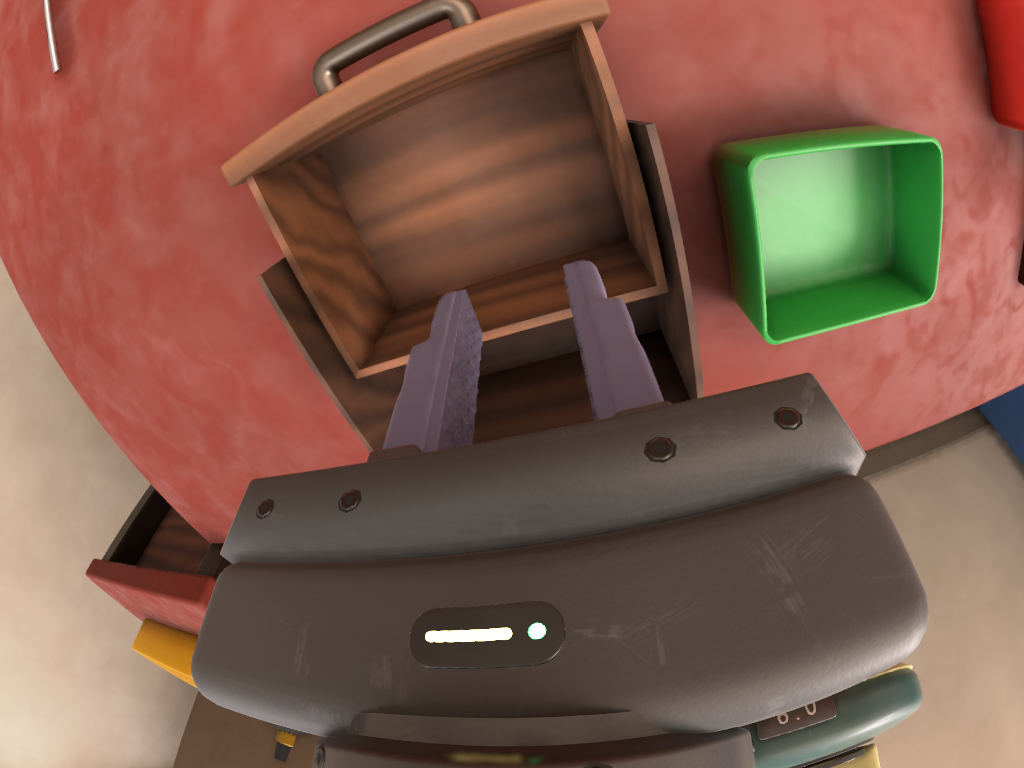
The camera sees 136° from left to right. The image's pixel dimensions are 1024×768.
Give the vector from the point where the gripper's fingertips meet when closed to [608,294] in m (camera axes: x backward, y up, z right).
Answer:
(-0.021, 0.007, 0.036)

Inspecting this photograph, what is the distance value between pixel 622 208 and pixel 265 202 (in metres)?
0.169

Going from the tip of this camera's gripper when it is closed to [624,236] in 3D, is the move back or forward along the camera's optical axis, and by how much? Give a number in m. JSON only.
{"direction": "forward", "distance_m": 0.065}

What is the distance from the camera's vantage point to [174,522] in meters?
0.697

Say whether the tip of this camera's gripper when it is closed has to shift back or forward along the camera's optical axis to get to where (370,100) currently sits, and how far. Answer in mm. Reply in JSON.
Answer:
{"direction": "back", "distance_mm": 26}

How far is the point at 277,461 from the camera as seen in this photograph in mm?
360

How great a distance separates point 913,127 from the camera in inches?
5.88

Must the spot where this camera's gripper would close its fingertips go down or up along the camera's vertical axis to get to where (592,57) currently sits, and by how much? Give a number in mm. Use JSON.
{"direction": "up", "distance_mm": 81}

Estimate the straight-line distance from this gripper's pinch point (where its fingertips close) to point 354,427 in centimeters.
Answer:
10.5

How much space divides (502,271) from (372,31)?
0.466 feet

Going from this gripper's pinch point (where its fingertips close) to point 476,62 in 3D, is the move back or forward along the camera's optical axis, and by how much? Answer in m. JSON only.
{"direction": "back", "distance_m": 0.022}

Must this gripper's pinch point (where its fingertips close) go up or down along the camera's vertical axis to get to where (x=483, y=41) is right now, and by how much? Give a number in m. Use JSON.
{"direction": "up", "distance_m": 0.082}

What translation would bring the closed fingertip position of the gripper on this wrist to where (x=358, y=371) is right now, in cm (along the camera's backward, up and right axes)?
(-4.9, -2.3, -7.7)

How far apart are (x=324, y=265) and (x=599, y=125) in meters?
0.145

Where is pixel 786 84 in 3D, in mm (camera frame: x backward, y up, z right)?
(-158, 160, 146)

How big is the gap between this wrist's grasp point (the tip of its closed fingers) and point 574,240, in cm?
8.9

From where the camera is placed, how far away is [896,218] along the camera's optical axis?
7.08 inches

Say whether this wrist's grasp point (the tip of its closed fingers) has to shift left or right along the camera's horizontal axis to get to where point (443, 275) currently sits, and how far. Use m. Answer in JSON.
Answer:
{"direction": "left", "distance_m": 0.042}

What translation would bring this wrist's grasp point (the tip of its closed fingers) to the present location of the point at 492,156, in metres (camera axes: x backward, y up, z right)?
(-0.046, 0.084, -0.013)

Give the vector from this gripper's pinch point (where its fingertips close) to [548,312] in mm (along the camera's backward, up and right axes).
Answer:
(-26, 0, 12)
